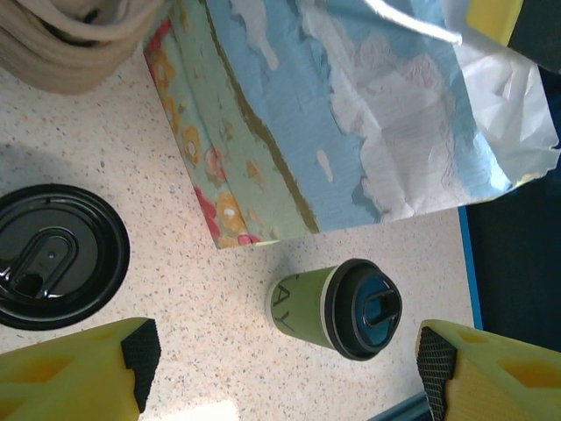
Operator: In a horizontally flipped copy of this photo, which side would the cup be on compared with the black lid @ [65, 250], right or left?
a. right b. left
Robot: b
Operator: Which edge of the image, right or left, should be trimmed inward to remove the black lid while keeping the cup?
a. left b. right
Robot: a
